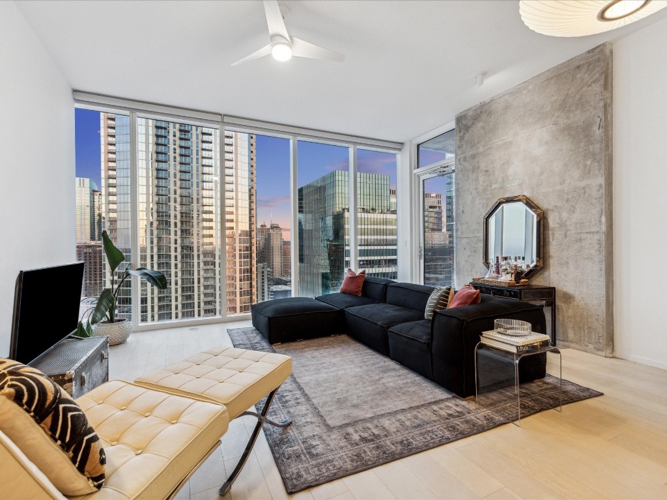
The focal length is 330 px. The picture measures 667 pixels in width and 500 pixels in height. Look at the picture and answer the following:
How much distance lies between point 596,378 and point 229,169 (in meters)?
4.83

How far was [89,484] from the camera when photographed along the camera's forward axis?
0.90 meters

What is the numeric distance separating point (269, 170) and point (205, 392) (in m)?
4.22

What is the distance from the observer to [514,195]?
163 inches

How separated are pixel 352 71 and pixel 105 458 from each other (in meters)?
3.79

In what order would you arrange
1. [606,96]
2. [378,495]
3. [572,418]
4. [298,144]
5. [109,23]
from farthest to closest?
[298,144] > [606,96] > [109,23] > [572,418] > [378,495]

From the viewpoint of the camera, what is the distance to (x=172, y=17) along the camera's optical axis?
2630mm

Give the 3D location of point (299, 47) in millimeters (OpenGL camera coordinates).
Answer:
(-289, 1671, -2686)

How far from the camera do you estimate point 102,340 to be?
2.30 metres

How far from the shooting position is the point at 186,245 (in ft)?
15.0

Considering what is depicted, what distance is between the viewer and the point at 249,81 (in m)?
3.72

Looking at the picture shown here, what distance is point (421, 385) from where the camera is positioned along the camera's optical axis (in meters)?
2.58

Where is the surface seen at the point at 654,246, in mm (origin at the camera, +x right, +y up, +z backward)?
(2845, 33, -3063)

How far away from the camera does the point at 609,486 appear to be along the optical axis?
5.09ft

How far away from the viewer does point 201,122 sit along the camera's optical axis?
4.56 meters

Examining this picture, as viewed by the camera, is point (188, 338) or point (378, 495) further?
point (188, 338)

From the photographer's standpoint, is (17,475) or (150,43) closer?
(17,475)

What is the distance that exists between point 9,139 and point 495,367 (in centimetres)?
370

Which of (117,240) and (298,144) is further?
(298,144)

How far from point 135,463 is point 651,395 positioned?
10.7ft

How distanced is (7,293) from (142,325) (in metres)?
2.35

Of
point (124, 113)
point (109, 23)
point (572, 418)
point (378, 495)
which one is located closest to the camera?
point (378, 495)

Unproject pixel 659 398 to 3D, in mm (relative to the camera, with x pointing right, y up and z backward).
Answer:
(2276, -1043, -2413)
